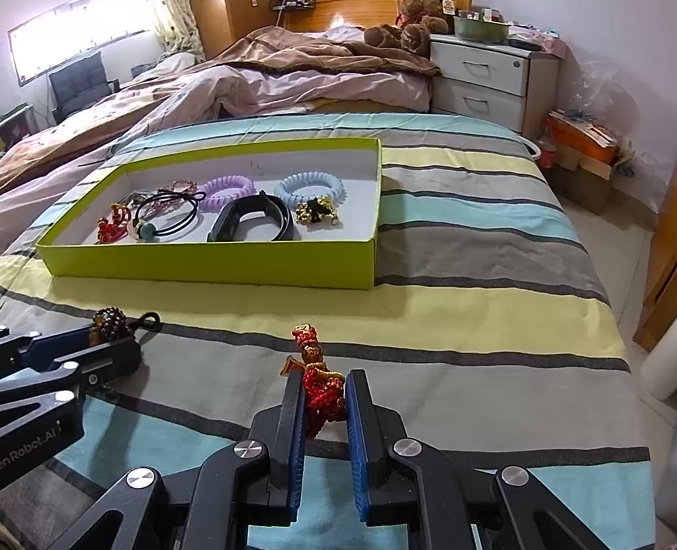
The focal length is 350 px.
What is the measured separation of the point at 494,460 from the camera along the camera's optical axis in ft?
0.387

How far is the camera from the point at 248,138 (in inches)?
15.91

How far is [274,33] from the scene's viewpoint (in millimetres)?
1818

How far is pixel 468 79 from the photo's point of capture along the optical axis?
1053 millimetres

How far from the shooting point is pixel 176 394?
0.495 feet

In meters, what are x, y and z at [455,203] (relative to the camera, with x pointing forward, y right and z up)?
(0.257, 0.090, 0.056)

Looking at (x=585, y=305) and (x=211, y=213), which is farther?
(x=211, y=213)

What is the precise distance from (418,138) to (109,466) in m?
0.394

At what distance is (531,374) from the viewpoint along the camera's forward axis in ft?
0.477

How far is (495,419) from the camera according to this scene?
0.132 meters

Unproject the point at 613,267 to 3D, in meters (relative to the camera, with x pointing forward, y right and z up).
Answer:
(0.908, 0.925, 0.038)

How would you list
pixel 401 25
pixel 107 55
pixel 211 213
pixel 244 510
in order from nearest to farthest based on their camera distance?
1. pixel 244 510
2. pixel 211 213
3. pixel 401 25
4. pixel 107 55

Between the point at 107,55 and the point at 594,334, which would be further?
the point at 107,55

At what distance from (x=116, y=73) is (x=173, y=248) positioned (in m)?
3.009

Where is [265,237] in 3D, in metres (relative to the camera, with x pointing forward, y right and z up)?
(0.238, -0.050, 0.026)

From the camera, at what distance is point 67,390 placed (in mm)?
104

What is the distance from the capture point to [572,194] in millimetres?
1178

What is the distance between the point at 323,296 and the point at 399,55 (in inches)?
52.75

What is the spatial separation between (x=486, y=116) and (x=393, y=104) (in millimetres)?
343

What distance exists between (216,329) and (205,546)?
14.6cm

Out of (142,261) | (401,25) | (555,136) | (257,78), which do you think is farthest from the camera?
(401,25)

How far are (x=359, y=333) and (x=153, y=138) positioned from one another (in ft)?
1.624

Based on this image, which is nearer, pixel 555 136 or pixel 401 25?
pixel 555 136
